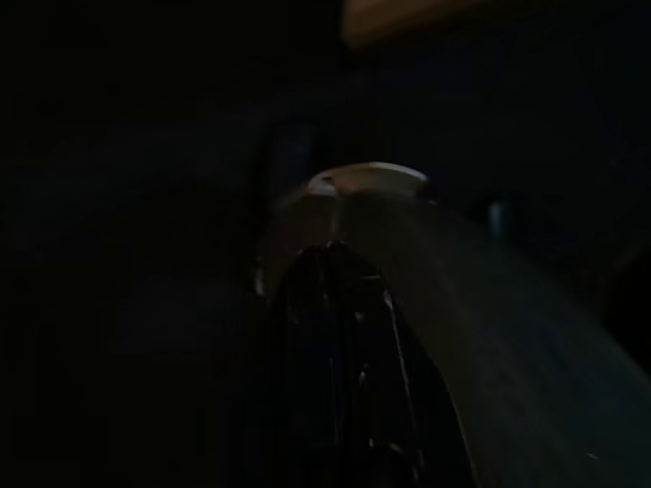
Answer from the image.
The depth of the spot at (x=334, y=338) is 82 mm.
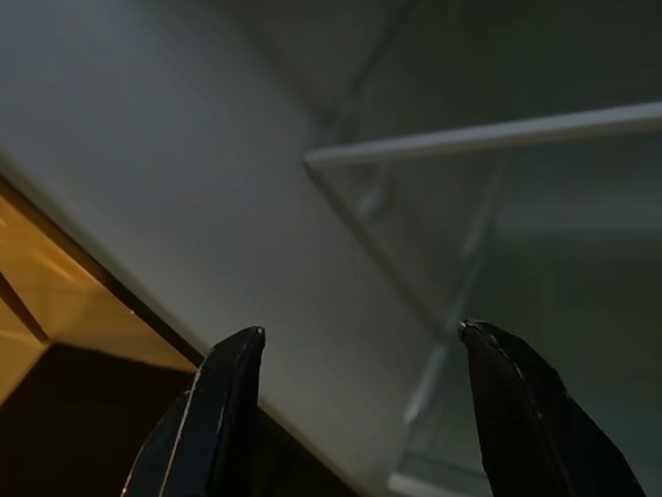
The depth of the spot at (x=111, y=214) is 222 mm.
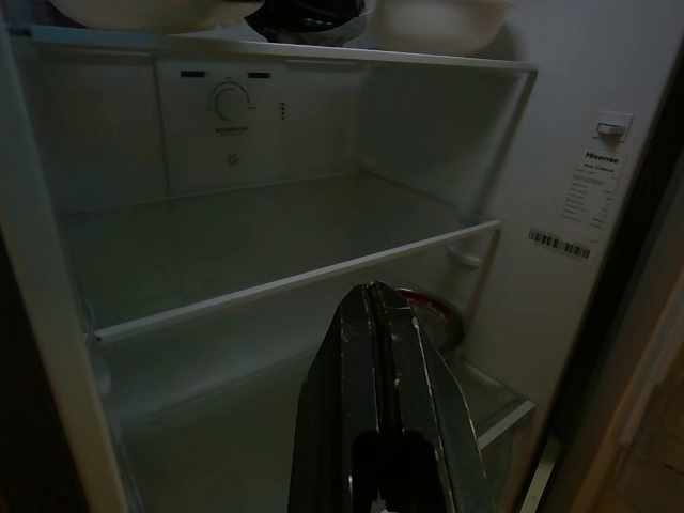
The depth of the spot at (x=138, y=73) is 463 mm.
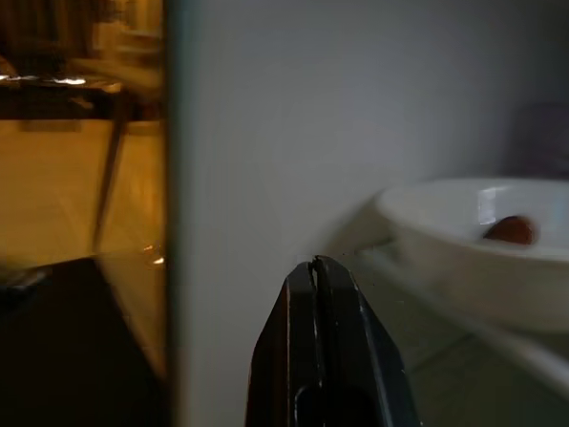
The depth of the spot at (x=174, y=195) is 189 mm.
